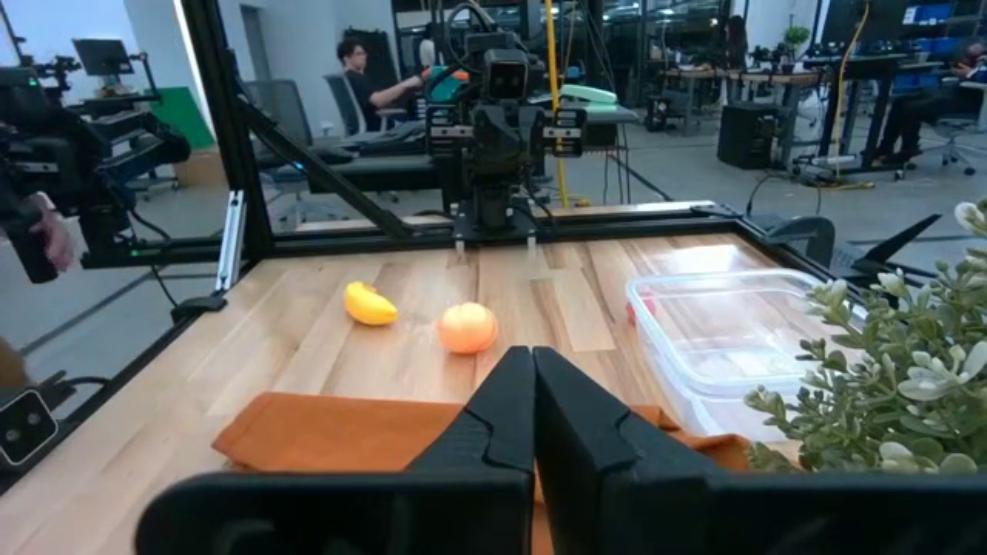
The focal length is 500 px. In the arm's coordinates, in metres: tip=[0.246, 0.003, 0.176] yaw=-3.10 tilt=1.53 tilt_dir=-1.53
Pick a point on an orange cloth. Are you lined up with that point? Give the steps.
Orange cloth: pixel (296, 432)
Spot straight below the gripper: below the image
Error right in the image ≈ -0.165 m
Error up in the image ≈ 0.208 m
Image right, in the arm's axes = (cos(yaw), sin(yaw)) = (cos(-3.10), sin(-3.10)) = (-0.999, -0.042)
Image up, in the arm's axes = (-sin(yaw), cos(yaw)) = (0.042, -0.999)
Move = error right × image right + error up × image up = -0.165 × (-0.999, -0.042) + 0.208 × (0.042, -0.999) = (0.174, -0.201) m
Goal = tip + move = (0.246, 0.003) + (0.174, -0.201) = (0.420, -0.198) m
Length of the move = √(0.174² + (-0.201)²) = 0.266 m
Lined up (within 0.02 m)? 0.266 ≥ 0.02, so no
